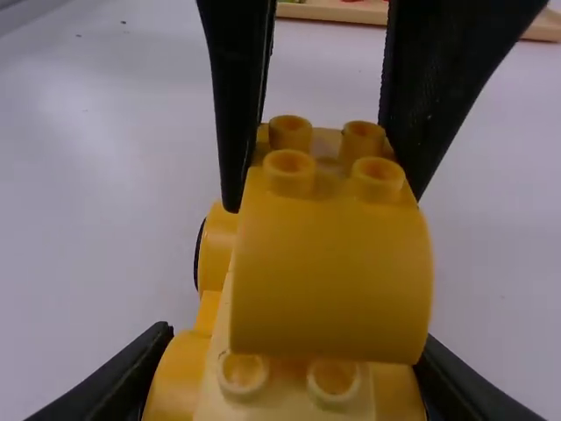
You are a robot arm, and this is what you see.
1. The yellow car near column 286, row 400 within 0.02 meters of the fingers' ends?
No
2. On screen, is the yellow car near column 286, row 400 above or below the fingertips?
Below
